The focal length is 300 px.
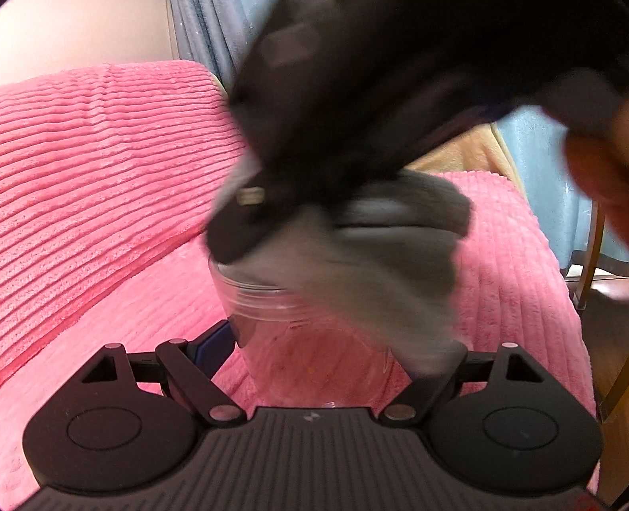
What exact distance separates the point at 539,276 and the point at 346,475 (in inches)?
9.93

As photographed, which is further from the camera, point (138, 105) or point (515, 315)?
point (138, 105)

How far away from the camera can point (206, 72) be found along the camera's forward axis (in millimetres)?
709

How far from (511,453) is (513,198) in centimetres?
44.2

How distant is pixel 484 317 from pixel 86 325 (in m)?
0.472

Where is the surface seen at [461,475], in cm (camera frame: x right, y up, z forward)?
(2.7, -4.0, 3.8)

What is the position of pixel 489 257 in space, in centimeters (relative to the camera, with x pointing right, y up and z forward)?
(16.5, -0.1, 24.7)

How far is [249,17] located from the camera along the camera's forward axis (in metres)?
0.736

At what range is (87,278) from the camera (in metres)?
0.358

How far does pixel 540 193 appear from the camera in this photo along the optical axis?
62.2cm

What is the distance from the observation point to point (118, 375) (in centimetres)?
6.8

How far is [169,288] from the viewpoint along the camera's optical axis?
0.379 meters

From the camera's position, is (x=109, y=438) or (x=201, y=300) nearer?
(x=109, y=438)

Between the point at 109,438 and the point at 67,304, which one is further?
the point at 67,304

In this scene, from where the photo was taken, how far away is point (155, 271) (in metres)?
0.445

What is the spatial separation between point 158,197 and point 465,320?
0.536 metres

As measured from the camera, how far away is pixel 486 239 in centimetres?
27.5

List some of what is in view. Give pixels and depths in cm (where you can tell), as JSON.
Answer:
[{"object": "pink ribbed plush blanket", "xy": [113, 204], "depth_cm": 42.1}, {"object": "grey fluffy microfibre cloth", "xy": [385, 267]}, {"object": "clear round plastic container", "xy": [313, 338]}]
